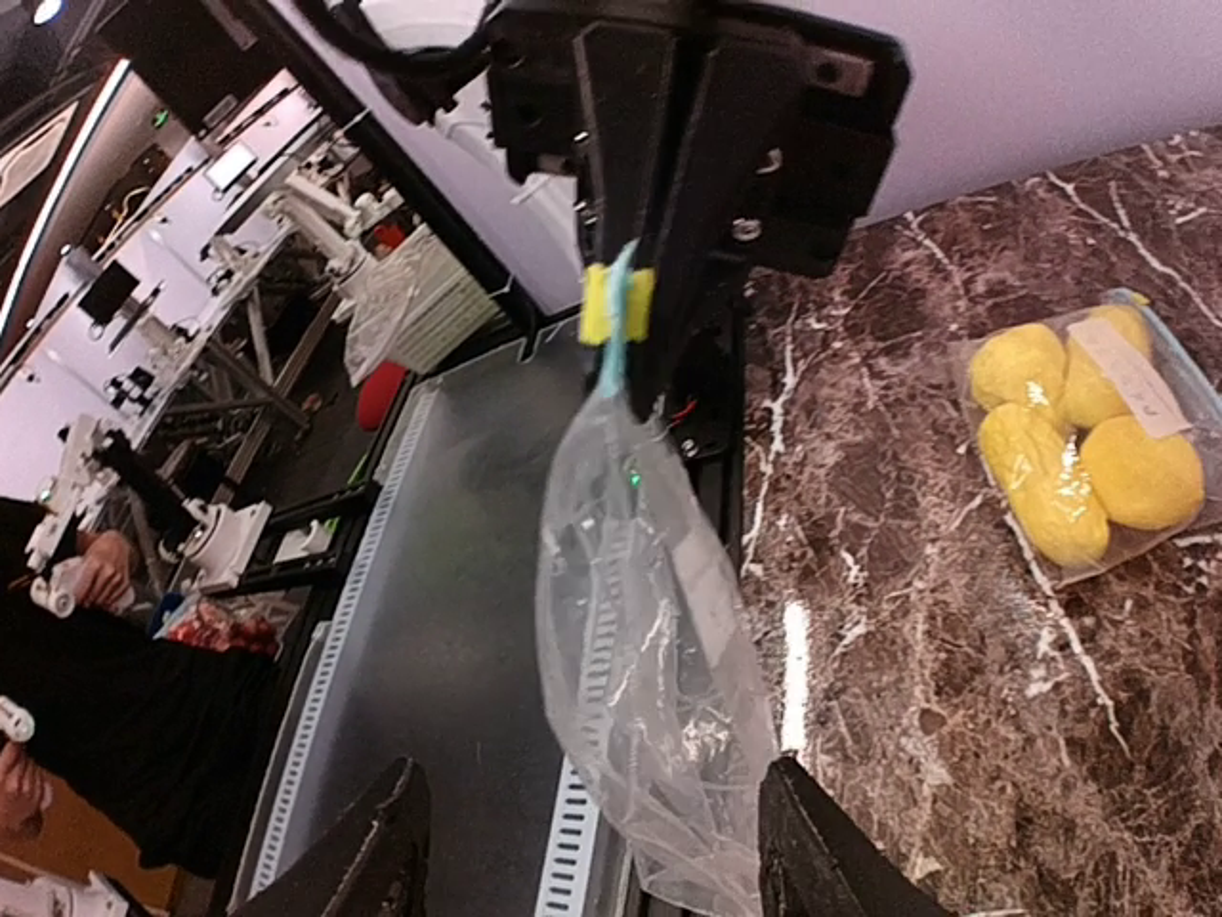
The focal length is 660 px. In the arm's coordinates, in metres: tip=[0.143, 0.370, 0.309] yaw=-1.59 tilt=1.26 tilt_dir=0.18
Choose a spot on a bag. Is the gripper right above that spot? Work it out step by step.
Bag: pixel (1093, 415)
Spot straight below the gripper: (888, 880)
Offset right in the picture ≈ 0.197 m
Offset up in the picture ≈ 0.207 m
Picture right, in the arm's axes = (cos(yaw), sin(yaw)) = (cos(-1.59), sin(-1.59)) = (-0.019, -1.000)
Picture up, in the arm's axes = (-sin(yaw), cos(yaw)) = (1.000, -0.019)
Move = offset right · picture right + offset up · picture up = 0.197 · (-0.019, -1.000) + 0.207 · (1.000, -0.019) = (0.203, -0.201) m
Target = tip + move = (0.143, 0.370) + (0.203, -0.201) = (0.346, 0.169) m
Distance to move = √(0.203² + (-0.201)²) = 0.286 m
Lined up (within 0.02 m)? 0.286 ≥ 0.02, so no
